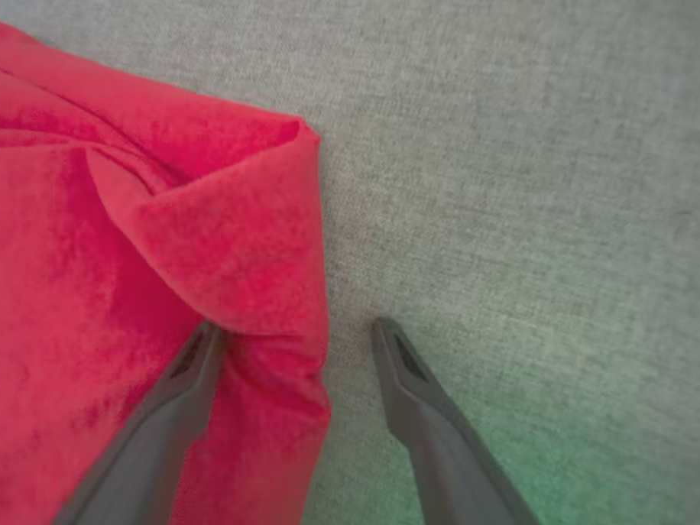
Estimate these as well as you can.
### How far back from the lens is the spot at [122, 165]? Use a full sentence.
From the lens, the spot at [122, 165] is about 4 inches away.

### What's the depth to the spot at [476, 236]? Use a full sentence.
The spot at [476, 236] appears at a camera distance of 4 inches.

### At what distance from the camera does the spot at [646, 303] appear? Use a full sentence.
The spot at [646, 303] appears at a camera distance of 4 inches.

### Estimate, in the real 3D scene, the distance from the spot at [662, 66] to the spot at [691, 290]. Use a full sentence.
The vector from the spot at [662, 66] to the spot at [691, 290] has a length of 2 inches.

